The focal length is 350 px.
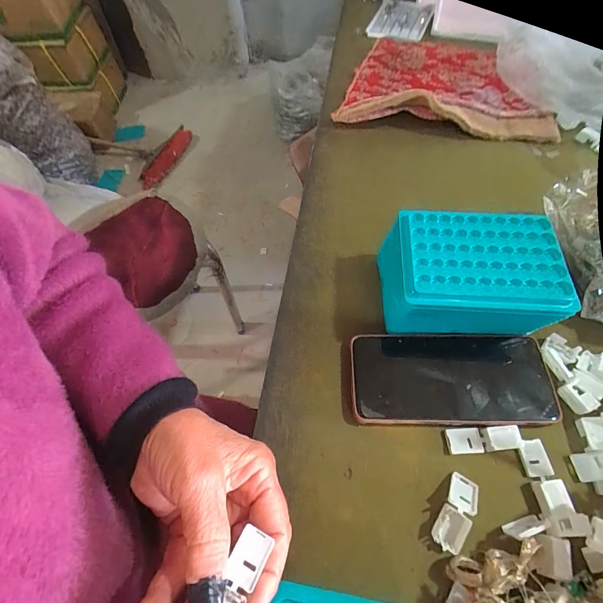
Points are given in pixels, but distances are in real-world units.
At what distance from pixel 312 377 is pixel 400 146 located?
326 millimetres

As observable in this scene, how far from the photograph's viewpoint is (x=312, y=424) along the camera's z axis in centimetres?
29.2

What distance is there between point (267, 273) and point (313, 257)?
2.736 feet

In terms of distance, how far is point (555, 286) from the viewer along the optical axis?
0.27 metres

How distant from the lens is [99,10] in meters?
1.73

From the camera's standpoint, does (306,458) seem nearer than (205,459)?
No

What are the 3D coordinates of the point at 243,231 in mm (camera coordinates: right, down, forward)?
(-217, -262, 1304)

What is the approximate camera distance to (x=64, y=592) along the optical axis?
0.18m

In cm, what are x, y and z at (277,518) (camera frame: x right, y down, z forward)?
(-1.5, 13.3, 21.4)

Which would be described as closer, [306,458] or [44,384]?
[44,384]

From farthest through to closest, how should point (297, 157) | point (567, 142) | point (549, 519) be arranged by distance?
point (297, 157)
point (567, 142)
point (549, 519)

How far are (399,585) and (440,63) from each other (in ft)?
2.12

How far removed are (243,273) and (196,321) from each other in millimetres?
250

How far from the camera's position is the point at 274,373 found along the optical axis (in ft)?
1.05

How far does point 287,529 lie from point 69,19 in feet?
6.74

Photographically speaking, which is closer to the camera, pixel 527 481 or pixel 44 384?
pixel 44 384

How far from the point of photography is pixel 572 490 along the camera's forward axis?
266 mm

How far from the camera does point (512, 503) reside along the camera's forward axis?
10.41 inches

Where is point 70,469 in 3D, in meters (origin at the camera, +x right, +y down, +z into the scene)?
(-0.129, 0.094, 0.196)

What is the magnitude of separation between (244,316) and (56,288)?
0.86 meters

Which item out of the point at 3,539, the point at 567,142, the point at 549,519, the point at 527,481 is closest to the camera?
the point at 3,539

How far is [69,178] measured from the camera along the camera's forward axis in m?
1.32

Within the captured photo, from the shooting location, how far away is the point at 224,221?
1331mm
